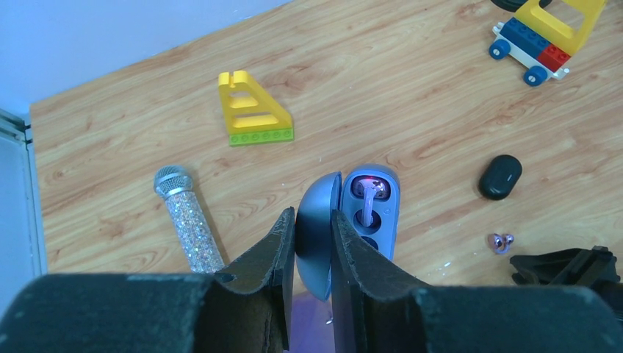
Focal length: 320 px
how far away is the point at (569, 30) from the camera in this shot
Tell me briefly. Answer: 40.7 cm or so.
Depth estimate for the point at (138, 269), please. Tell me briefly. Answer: About 44.0 cm.
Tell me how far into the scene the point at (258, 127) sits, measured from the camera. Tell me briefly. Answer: The camera is 45.9 cm from the point at (258, 127).
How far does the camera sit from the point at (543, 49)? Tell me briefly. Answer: I'd say 42.6 cm.
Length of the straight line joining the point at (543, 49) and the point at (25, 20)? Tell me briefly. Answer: The distance is about 70.6 cm.
